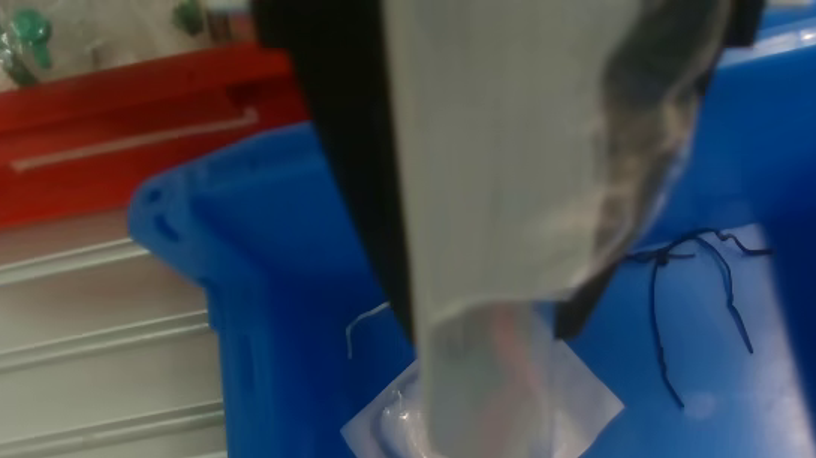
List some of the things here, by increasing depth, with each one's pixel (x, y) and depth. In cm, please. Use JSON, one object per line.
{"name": "black wire", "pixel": [661, 258], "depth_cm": 35.1}
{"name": "green plastic part", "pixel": [30, 27], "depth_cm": 37.6}

